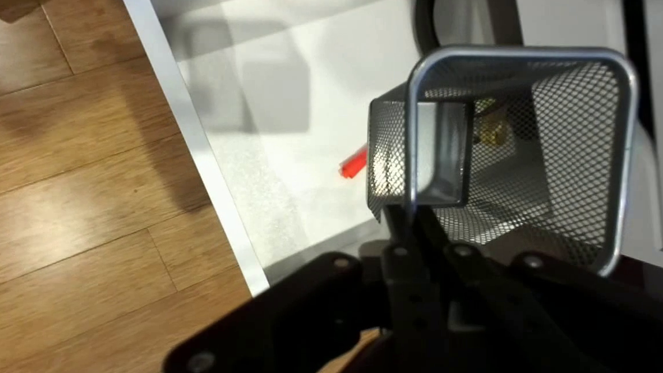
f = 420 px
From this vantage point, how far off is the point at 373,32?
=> approx. 18.8 inches
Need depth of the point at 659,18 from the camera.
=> approx. 11.1 inches
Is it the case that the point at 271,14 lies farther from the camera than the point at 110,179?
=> no
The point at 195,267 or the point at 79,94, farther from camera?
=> the point at 195,267
